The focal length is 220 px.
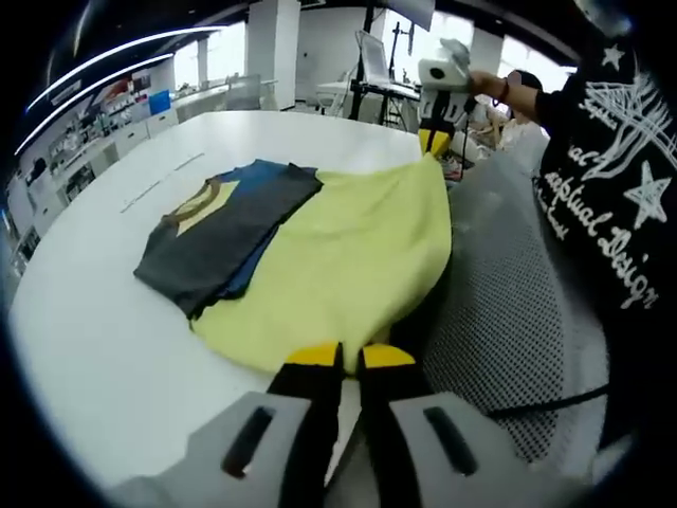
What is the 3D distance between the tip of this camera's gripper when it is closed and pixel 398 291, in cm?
4.4

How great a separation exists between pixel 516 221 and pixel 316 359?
205 millimetres

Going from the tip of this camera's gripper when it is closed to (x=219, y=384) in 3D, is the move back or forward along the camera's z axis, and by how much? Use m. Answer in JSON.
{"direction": "forward", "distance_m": 0.032}

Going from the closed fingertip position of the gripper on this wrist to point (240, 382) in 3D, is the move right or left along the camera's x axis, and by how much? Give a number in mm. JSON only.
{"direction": "left", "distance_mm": 95}

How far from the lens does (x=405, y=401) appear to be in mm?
61

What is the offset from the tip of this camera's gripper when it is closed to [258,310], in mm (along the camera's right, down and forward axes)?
(-85, 9, 78)

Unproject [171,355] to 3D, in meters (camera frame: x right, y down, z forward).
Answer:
(-0.188, 0.112, 0.163)

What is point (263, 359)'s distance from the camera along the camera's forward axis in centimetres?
16.8

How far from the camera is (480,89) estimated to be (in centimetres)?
25.4

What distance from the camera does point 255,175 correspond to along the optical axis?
0.39 metres

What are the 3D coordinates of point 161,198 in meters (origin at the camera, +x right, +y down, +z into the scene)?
(-0.391, -0.108, 0.338)

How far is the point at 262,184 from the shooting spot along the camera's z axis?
0.37m

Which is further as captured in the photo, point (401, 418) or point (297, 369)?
point (297, 369)

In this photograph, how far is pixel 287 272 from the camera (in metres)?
0.24

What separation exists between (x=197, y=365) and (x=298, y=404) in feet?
0.59

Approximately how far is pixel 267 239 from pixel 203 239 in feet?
0.32

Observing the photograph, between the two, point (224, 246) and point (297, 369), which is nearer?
point (297, 369)

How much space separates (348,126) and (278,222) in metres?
0.52

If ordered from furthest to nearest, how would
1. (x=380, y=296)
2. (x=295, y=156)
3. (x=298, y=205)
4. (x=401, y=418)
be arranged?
(x=295, y=156) → (x=298, y=205) → (x=380, y=296) → (x=401, y=418)

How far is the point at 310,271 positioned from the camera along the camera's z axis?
0.790 ft

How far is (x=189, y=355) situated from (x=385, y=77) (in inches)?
45.82

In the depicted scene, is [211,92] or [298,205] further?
[211,92]

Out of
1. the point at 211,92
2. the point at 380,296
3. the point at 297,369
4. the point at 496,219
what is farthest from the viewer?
the point at 211,92

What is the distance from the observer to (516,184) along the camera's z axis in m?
0.18

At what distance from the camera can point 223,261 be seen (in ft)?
0.81

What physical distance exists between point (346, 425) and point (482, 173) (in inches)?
12.64

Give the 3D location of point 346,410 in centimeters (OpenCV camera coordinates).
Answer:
(-0.1, 13.8, 15.6)
